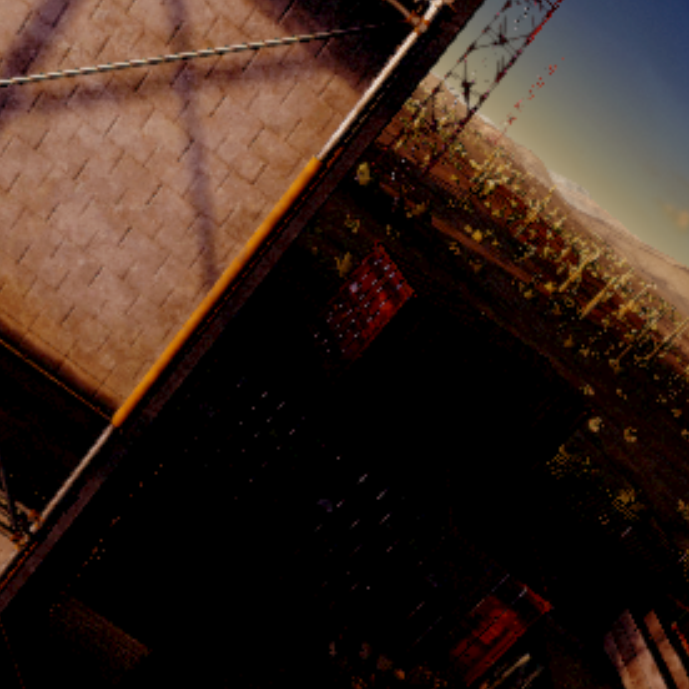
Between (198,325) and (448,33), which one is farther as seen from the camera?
(448,33)

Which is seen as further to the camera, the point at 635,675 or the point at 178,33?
the point at 635,675

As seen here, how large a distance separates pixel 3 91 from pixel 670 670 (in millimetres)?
20495

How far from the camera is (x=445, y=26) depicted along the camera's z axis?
5.89 m

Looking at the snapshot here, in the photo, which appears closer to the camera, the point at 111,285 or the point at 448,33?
the point at 448,33

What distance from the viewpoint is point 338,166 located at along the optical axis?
6253 mm

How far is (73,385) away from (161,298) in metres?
1.10

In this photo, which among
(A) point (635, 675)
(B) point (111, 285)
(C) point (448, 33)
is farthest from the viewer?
(A) point (635, 675)

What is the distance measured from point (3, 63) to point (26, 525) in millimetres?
3414

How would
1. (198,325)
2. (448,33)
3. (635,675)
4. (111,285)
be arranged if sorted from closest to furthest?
(198,325), (448,33), (111,285), (635,675)

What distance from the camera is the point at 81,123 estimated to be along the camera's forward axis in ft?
20.2

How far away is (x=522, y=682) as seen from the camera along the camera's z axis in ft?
49.6

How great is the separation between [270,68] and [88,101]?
1410 mm

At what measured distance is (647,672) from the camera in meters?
19.9

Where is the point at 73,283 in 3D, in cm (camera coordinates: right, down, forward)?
(-217, -50, 654)

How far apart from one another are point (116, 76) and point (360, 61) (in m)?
1.84

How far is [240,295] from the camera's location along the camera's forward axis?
6.62 m

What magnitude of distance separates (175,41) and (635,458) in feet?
208

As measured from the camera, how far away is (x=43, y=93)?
6.12 m

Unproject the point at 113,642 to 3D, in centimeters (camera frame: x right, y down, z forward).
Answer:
(-277, 360, 981)

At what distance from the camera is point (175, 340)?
4.75m

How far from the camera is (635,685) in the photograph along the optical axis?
1991 centimetres

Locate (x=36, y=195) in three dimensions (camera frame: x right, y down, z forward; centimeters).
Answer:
(-240, -116, 636)
